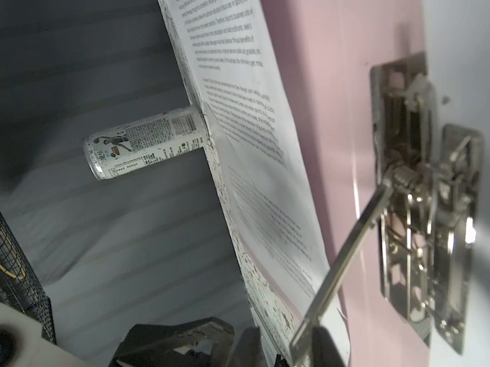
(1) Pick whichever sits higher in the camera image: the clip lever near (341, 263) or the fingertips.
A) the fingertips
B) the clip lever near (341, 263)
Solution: B
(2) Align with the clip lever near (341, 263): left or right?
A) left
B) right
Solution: B
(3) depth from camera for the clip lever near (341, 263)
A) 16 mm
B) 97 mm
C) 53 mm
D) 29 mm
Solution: B
